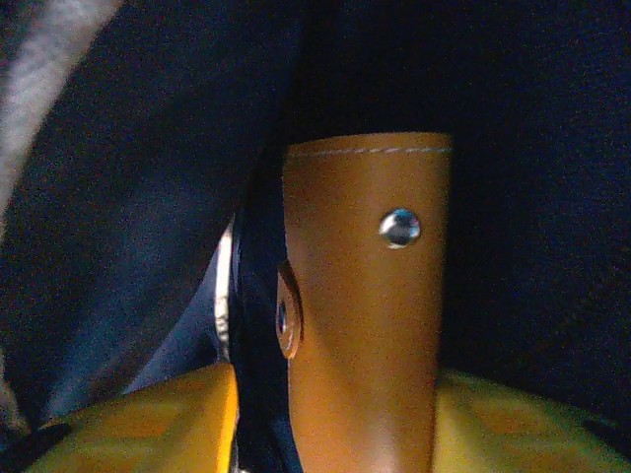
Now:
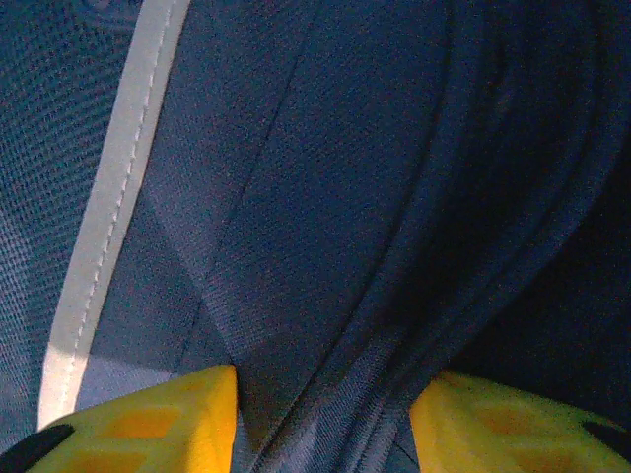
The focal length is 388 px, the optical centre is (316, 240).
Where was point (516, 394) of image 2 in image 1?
on the gripper
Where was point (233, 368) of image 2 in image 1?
on the gripper
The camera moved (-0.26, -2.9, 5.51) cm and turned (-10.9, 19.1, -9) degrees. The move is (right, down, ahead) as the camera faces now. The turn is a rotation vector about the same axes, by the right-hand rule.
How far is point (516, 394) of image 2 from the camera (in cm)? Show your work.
Same point in image 1: it moves with the camera, so can't triangulate
Estimated depth: about 7.2 cm
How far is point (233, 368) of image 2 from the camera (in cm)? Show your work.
Same point in image 1: it moves with the camera, so can't triangulate
Estimated depth: about 8.9 cm
